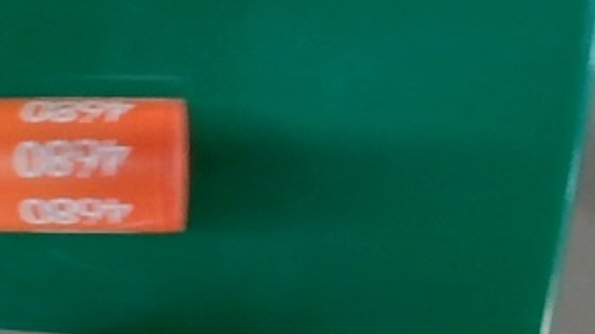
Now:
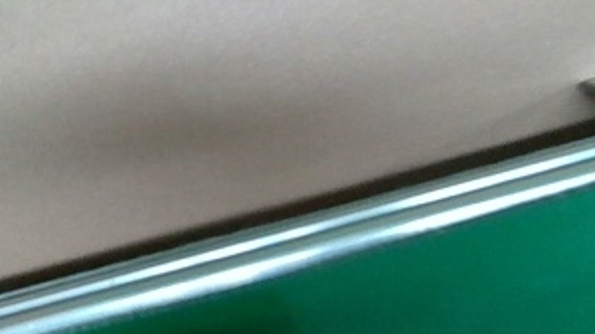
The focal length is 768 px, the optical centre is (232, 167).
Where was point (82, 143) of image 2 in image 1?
out of view
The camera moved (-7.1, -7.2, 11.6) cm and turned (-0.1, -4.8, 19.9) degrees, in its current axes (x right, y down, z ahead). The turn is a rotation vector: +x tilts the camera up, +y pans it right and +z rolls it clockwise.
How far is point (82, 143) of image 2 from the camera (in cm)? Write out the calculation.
In image 1: out of view, so can't triangulate
Depth ≈ 21.0 cm
